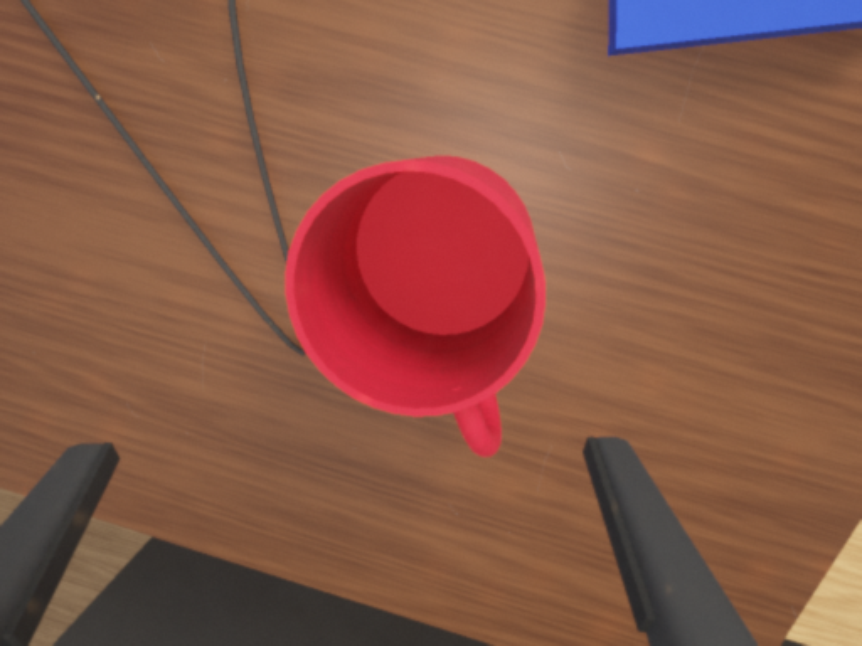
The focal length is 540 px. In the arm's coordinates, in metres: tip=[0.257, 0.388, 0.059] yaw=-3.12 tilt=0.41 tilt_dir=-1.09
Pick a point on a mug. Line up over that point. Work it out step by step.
Mug: pixel (420, 290)
Spot straight below the gripper: (446, 270)
Gap right in the image ≈ -0.012 m
Gap up in the image ≈ -0.011 m
Image right, in the arm's axes = (cos(yaw), sin(yaw)) = (cos(-3.12), sin(-3.12)) = (-1.000, -0.022)
Image up, in the arm's axes = (-sin(yaw), cos(yaw)) = (0.022, -1.000)
Move = gap right · image right + gap up · image up = -0.012 · (-1.000, -0.022) + (-0.011) · (0.022, -1.000) = (0.012, 0.011) m
Target = tip + move = (0.257, 0.388) + (0.012, 0.011) = (0.269, 0.399) m
Length of the move = √(0.012² + 0.011²) = 0.016 m
Lined up before the move (within 0.02 m)? 0.016 < 0.02, so yes
